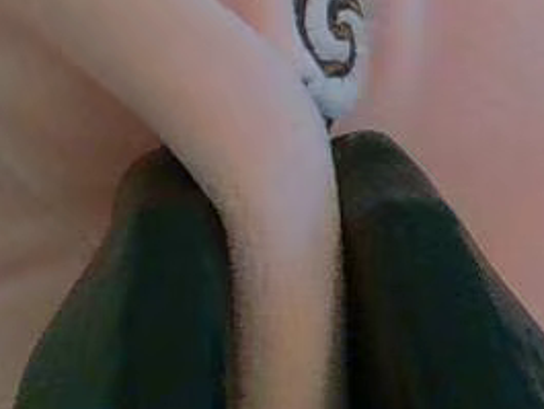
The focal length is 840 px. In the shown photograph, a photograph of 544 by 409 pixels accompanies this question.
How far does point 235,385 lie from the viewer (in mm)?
65

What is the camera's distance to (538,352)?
6.4 centimetres

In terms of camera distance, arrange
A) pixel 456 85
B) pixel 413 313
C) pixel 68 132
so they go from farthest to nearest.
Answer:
pixel 456 85 > pixel 68 132 > pixel 413 313

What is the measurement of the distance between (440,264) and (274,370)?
0.015m

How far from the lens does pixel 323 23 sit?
0.095m

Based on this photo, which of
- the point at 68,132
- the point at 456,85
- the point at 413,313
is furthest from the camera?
the point at 456,85

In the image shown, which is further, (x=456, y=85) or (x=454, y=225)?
(x=456, y=85)

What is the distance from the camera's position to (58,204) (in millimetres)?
100

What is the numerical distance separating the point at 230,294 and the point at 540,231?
0.059m

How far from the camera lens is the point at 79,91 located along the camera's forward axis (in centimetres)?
8.9

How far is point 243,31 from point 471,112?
4.4 centimetres

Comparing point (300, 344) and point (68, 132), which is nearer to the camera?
point (300, 344)

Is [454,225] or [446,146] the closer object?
[454,225]

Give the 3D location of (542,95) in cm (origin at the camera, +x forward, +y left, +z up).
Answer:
(12.0, -3.8, 1.5)

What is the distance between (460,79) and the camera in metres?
0.114

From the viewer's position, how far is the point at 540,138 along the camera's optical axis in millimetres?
118

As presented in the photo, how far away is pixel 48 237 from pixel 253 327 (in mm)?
46

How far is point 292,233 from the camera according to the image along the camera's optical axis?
0.231 feet

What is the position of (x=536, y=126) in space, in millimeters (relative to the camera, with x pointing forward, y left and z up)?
(118, -36, 11)

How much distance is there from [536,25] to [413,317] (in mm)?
74

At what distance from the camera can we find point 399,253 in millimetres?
69

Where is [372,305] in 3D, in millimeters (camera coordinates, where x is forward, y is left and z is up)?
(67, -8, -8)
